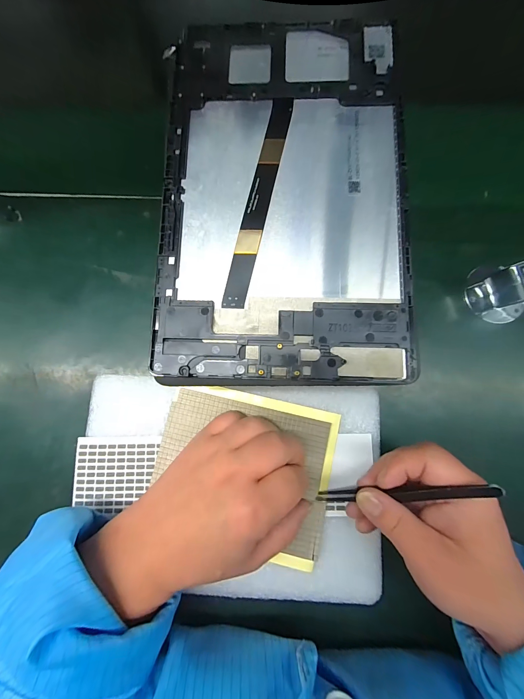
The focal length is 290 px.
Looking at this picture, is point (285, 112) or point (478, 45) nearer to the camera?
point (285, 112)

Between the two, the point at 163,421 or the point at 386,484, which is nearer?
the point at 386,484

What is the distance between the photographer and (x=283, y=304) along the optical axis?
0.565 ft

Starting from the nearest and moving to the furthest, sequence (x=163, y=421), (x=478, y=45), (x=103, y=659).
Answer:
1. (x=103, y=659)
2. (x=163, y=421)
3. (x=478, y=45)

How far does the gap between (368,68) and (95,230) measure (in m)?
0.261

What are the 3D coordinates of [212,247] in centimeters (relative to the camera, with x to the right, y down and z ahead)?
(-3.0, -6.4, 17.8)

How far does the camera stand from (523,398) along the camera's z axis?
10.10 inches

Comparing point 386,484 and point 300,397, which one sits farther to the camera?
point 300,397

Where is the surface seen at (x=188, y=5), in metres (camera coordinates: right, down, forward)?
(-0.155, -0.724, 0.590)

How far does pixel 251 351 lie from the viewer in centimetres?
17.0

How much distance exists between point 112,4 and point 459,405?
0.893m

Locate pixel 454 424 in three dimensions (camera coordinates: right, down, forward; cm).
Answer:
(16.9, 6.6, 26.1)

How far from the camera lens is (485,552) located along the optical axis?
0.179 metres

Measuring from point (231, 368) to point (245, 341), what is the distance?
18 mm

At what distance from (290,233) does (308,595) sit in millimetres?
268

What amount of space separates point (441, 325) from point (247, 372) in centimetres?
20.2

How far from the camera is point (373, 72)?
18.4 centimetres

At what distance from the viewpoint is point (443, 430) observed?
10.27 inches

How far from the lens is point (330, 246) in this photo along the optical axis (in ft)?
0.573

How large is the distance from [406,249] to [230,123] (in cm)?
13.9

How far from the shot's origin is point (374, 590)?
9.16 inches

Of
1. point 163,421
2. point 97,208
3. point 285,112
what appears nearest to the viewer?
point 285,112

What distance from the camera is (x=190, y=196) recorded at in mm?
183
